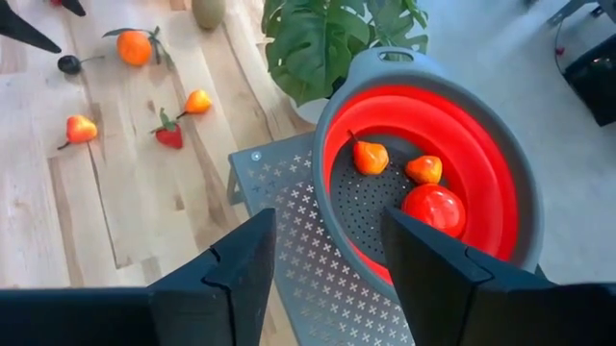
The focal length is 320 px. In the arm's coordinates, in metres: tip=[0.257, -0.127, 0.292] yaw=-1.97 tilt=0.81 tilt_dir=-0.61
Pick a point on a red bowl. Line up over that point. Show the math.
Red bowl: at (500, 183)
Spot straight below the gripper: (261, 287)
Error right in the picture: about 0.196 m
Error up in the picture: about 0.079 m
Picture right, in the arm's axes = (cos(yaw), sin(yaw)) = (cos(-1.97), sin(-1.97)) = (-0.389, -0.921)
Picture up, in the arm's axes = (-sin(yaw), cos(yaw)) = (0.921, -0.389)
Move = error right * picture right + error up * picture up = 0.196 * (-0.389, -0.921) + 0.079 * (0.921, -0.389) = (-0.003, -0.211) m
Goal = tip + move = (0.257, -0.127) + (-0.003, -0.211) = (0.254, -0.338) m
Distance to move = sqrt((-0.003)^2 + (-0.211)^2) = 0.211 m
Lined up before moving (within 0.02 m)? 0.211 >= 0.02, so no
